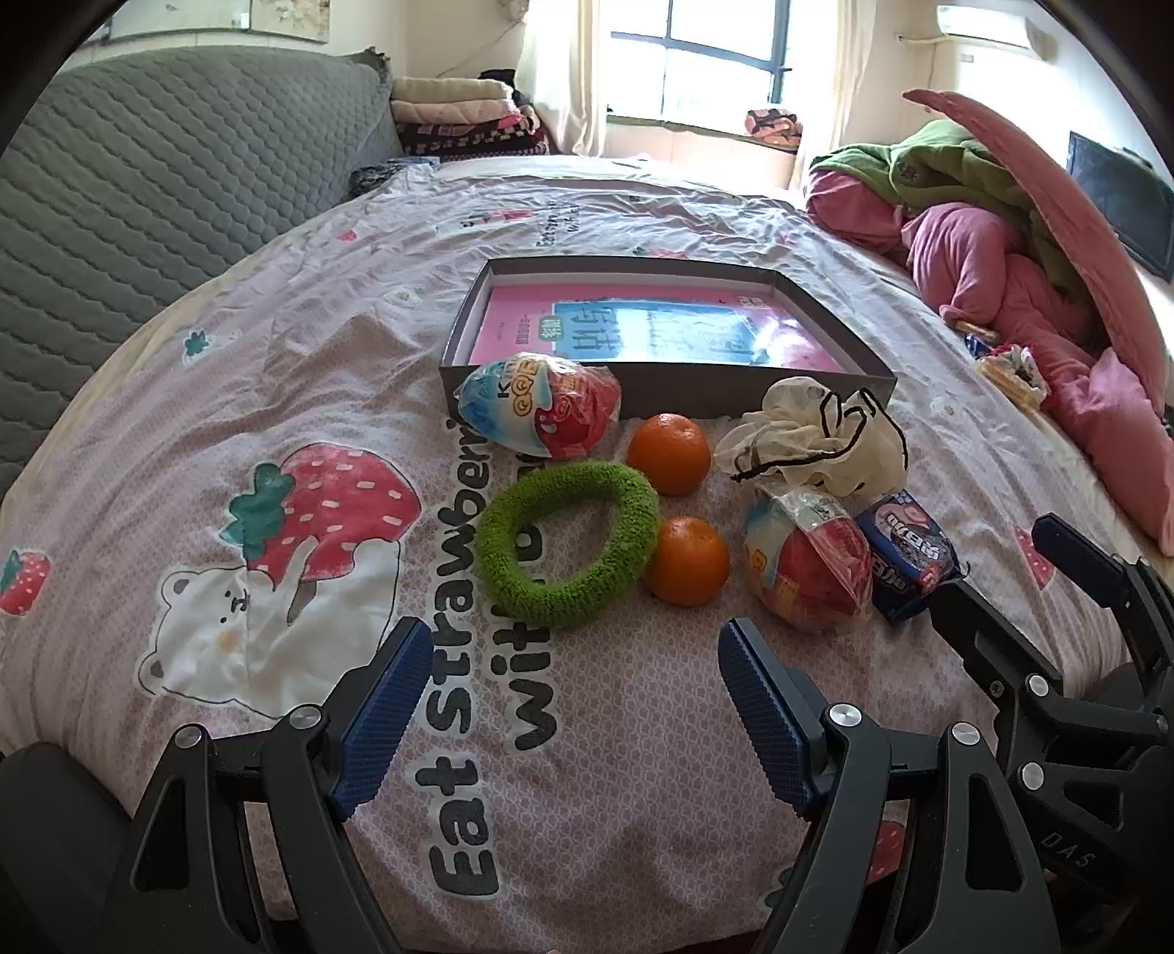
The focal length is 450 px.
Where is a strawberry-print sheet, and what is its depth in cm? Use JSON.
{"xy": [271, 488], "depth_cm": 20.5}
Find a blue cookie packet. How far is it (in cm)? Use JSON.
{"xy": [915, 555], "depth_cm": 16.8}
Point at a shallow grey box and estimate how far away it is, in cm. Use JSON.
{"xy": [687, 389], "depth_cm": 25.3}
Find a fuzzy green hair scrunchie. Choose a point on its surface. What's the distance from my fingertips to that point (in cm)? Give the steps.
Where the fingertips would meet: pixel (579, 621), depth ≈ 13.1 cm
Fuzzy green hair scrunchie: pixel (580, 597), depth ≈ 15.8 cm
Ahead = object depth - fingertip depth = 15.8 - 13.1 = 2.7 cm
Right of the fingertips ≈ 0.0 cm
Down from the fingertips ≈ -0.2 cm
Straight-line distance = √(ahead² + right² + down²) = √(2.7² + 0.0² + (-0.2)²) = 2.7 cm
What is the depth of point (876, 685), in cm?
14.6
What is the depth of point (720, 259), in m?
0.513
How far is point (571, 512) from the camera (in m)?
0.207
